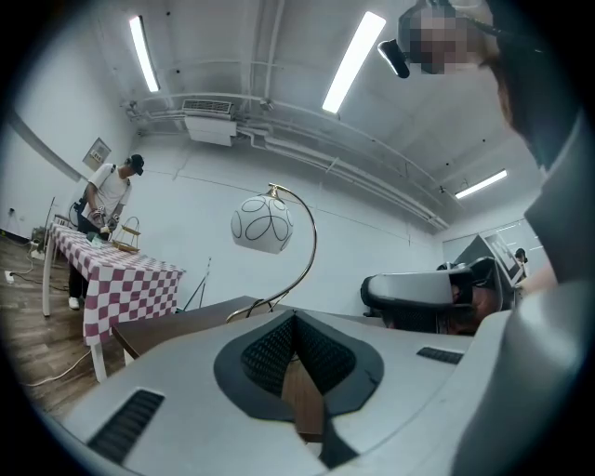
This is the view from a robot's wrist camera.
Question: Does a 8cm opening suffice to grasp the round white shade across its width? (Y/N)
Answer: N

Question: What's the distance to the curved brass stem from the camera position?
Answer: 30.9cm

